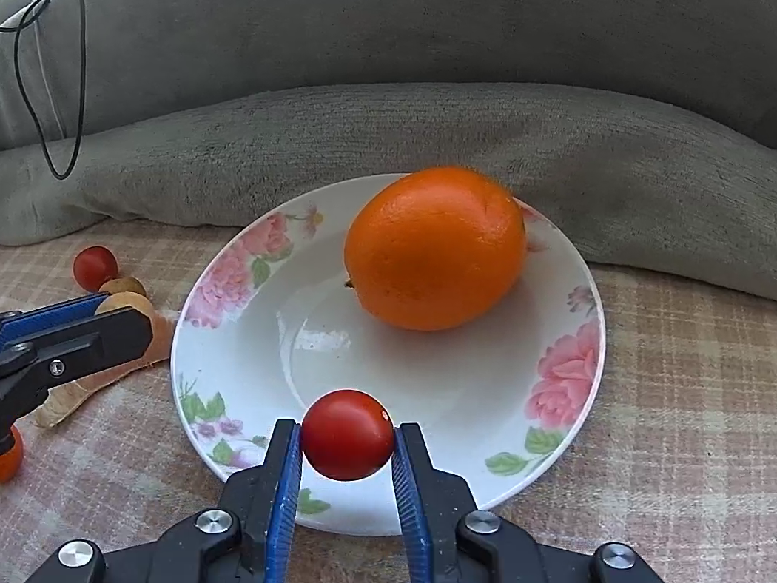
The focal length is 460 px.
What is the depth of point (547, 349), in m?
0.164
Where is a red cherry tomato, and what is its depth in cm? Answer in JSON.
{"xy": [348, 436], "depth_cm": 11.3}
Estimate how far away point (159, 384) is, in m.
0.221
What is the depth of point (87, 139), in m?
0.298
